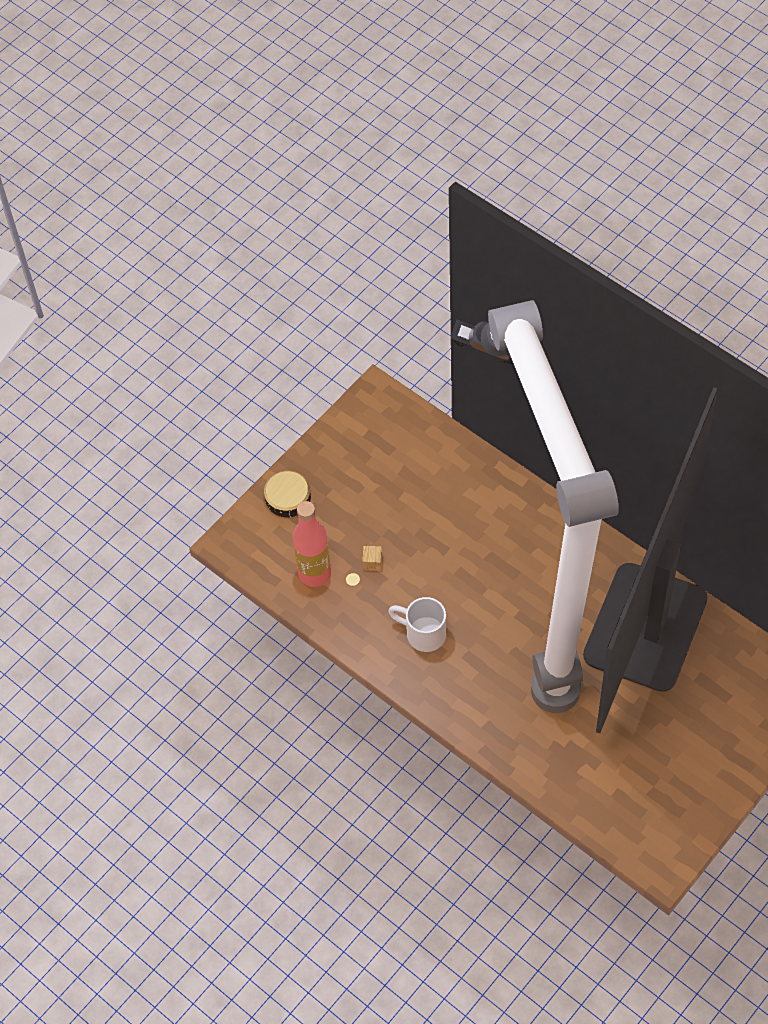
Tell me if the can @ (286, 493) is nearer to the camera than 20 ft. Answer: yep
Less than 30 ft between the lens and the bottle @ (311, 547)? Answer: yep
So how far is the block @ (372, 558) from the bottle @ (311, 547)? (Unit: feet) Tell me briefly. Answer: About 0.5 ft apart.
